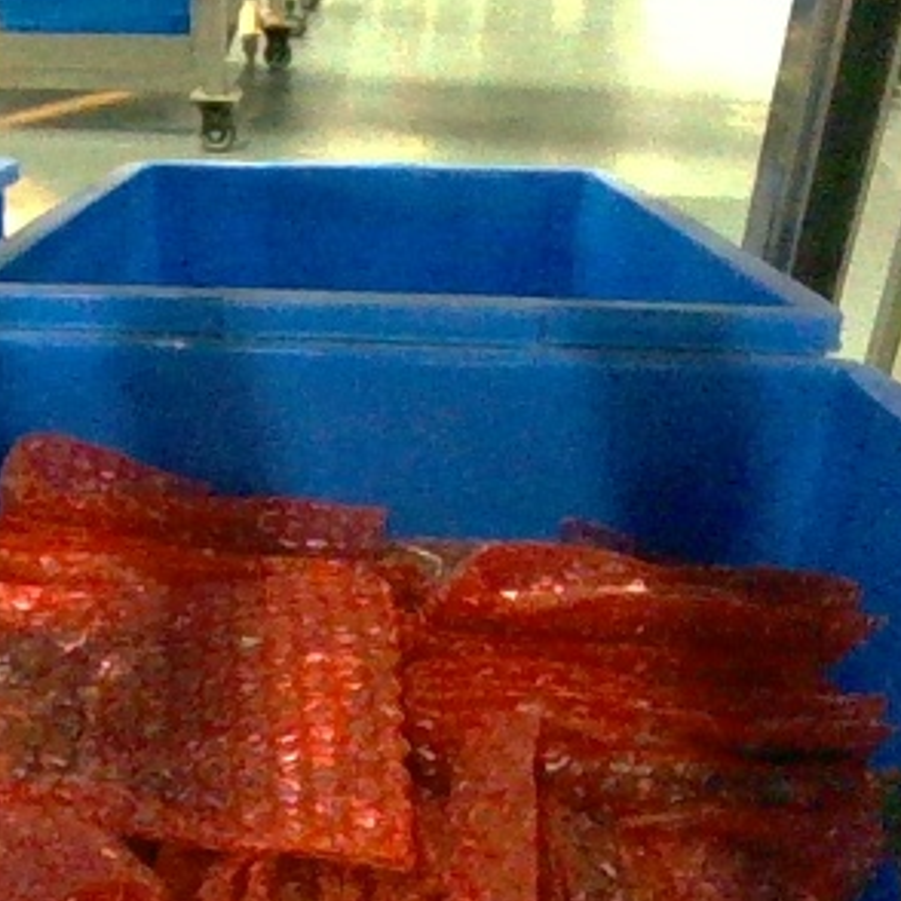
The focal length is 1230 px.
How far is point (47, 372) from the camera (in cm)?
47.3
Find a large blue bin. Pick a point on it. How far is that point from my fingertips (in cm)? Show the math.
Where the fingertips would meet: at (381, 771), depth ≈ 10.1 cm
Large blue bin: at (170, 228), depth ≈ 89.1 cm
Forward = object depth - fingertip depth = 89.1 - 10.1 = 79.0 cm
Right of the fingertips ≈ -8.3 cm
Down from the fingertips ≈ -21.4 cm
Total distance = √(forward² + right² + down²) = √(79.0² + (-8.3)² + (-21.4)²) = 82.3 cm
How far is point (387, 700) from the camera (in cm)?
35.2
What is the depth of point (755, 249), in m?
0.754
